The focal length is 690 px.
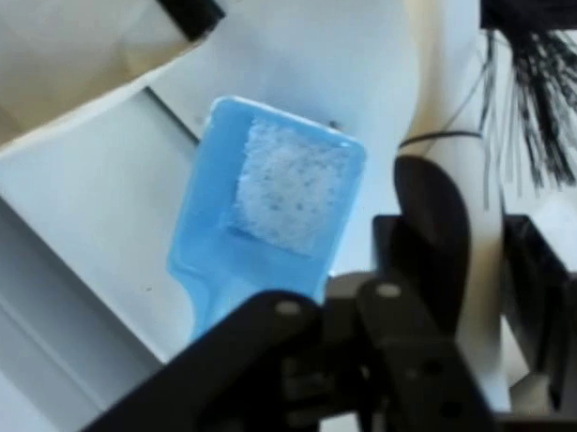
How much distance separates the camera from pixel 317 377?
0.394ft

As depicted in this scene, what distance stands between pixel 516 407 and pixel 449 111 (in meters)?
0.209

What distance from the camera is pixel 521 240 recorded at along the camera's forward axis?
154mm

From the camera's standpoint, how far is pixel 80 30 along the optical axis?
11.47 inches

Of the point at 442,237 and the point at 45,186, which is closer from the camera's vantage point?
the point at 442,237

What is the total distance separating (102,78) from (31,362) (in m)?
0.156

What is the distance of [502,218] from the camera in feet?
0.512

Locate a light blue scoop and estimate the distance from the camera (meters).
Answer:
(210, 246), 0.291 meters

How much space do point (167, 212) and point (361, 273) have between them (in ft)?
0.630

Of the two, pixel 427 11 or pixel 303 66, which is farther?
pixel 303 66

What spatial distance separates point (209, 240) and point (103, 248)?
0.189 feet

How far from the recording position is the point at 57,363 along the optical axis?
36.8 cm

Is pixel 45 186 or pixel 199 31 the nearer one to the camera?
pixel 199 31

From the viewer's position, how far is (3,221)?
1.177 ft

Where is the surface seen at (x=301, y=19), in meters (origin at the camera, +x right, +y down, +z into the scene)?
(0.006, -0.082, 0.283)

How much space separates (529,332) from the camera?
0.490 feet

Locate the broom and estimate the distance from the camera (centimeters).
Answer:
(442, 35), 14.4 centimeters

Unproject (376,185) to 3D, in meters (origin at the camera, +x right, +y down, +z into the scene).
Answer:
(0.038, -0.013, 0.294)

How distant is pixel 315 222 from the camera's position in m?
0.295
